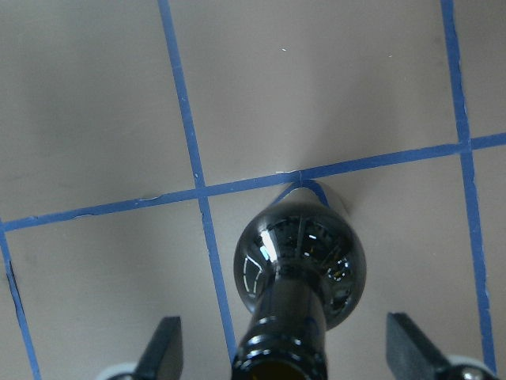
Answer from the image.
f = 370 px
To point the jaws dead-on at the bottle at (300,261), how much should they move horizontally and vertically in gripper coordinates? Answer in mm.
To center the bottle at (300,261) on the tool axis, the gripper moves 9 millimeters right and 25 millimeters up.

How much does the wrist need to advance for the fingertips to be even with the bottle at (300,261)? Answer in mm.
In the gripper's forward direction, the gap from the tips to the bottle at (300,261) measures 10 millimeters.

